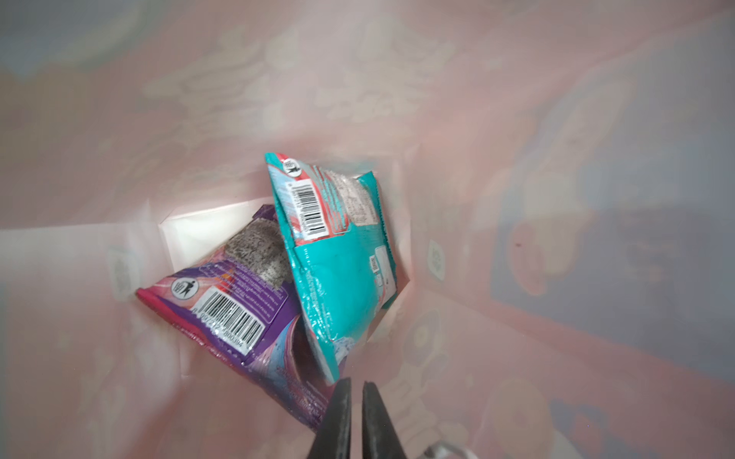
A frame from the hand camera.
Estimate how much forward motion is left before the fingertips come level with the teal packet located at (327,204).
The teal packet located at (327,204): 0.104 m.

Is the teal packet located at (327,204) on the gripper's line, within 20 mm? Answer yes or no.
No.

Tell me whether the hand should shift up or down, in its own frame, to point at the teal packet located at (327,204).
It's up.

